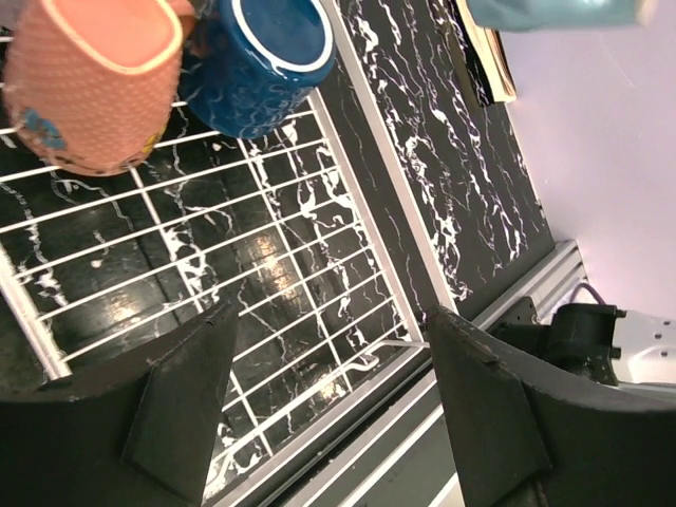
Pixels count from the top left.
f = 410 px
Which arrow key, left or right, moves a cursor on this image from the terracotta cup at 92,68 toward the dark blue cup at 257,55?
right

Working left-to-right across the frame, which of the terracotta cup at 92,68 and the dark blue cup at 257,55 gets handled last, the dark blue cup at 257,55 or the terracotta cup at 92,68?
the dark blue cup

